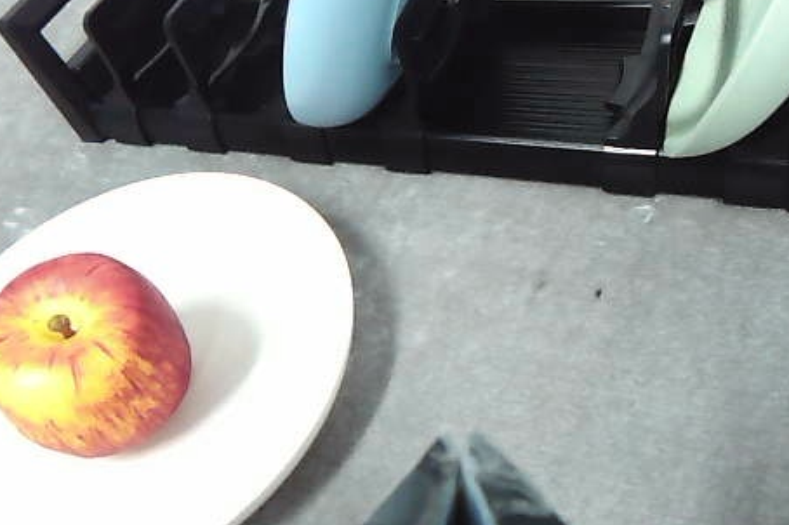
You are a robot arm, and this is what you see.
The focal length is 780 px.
<question>I'd like to know the width of the apple at (82, 353).
A) 0.12 m
B) 0.08 m
C) 0.03 m
D) 0.05 m</question>
<answer>B) 0.08 m</answer>
